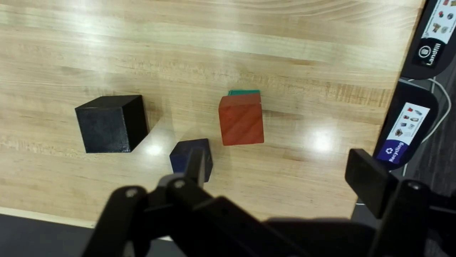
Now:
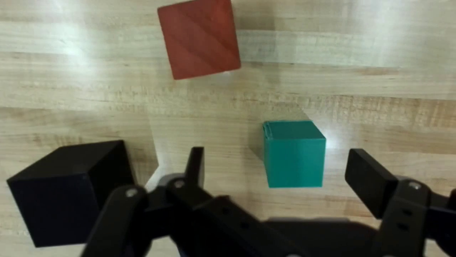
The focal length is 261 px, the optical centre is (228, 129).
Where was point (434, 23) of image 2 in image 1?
[337, 35]
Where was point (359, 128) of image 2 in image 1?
[292, 99]
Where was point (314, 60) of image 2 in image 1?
[264, 52]
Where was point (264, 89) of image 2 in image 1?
[232, 68]
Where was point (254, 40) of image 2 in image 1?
[227, 36]
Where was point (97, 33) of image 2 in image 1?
[131, 24]
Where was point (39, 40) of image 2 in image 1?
[95, 26]
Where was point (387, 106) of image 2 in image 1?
[309, 86]
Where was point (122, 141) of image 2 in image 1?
[140, 95]
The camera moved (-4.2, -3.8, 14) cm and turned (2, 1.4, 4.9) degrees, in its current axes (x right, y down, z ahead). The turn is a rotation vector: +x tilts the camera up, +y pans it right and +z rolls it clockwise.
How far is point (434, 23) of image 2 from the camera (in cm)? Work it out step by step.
Same point in image 1: (337, 35)
Lens distortion: small
With the camera's turn undone = (337, 35) rotated by (-2, -1.4, -4.9) degrees = (320, 38)
Disparity in x = 320 - 434 = -114 px
Pixels from centre = 320 - 228 = 92 px
Depth = (focal length * move right - pixels from centre * move ahead) / disparity = (261 * (-4.2) - 92 * 14) / (-114) = (-1096.2 - 1288) / (-114) = -2384.2 / (-114) = 20.9 cm
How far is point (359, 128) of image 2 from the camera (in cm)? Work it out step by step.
Same point in image 1: (292, 99)
Lens distortion: small
With the camera's turn undone = (292, 99) rotated by (-2, -1.4, -4.9) degrees = (283, 103)
Disparity in x = 283 - 359 = -76 px
Pixels from centre = 283 - 228 = 55 px
Depth = (focal length * move right - pixels from centre * move ahead) / disparity = (261 * (-4.2) - 55 * 14) / (-76) = (-1096.2 - 770) / (-76) = -1866.2 / (-76) = 24.6 cm
